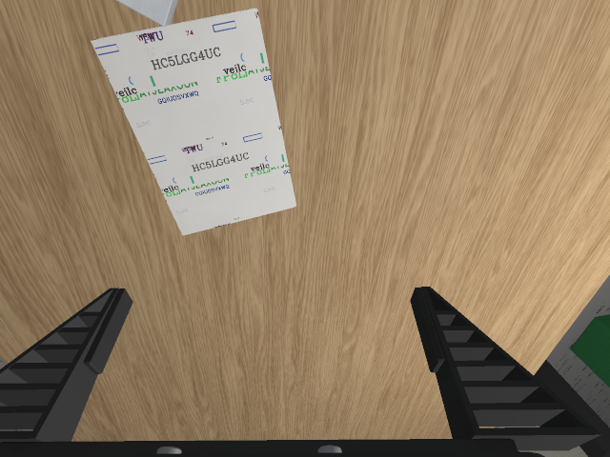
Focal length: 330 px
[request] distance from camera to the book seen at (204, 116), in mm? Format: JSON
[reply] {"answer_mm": 288}
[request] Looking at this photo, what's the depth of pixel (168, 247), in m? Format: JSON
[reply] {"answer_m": 0.373}
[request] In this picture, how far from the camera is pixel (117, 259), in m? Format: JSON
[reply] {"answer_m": 0.367}
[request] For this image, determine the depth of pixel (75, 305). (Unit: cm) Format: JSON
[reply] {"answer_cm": 38.8}
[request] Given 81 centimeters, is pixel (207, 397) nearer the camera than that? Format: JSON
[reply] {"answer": true}
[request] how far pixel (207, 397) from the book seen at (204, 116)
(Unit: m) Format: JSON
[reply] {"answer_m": 0.466}
